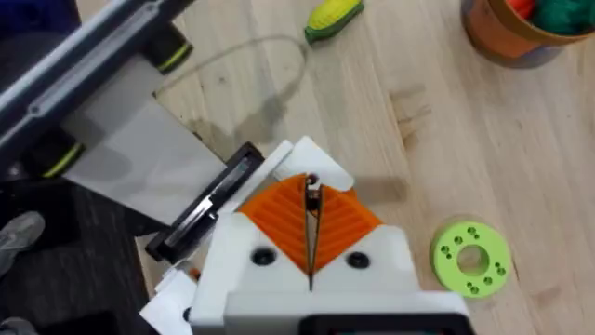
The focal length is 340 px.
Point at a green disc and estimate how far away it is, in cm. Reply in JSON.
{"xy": [478, 282], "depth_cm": 39.8}
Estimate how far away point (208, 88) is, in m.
0.437
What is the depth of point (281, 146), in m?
0.244
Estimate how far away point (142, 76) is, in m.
0.156
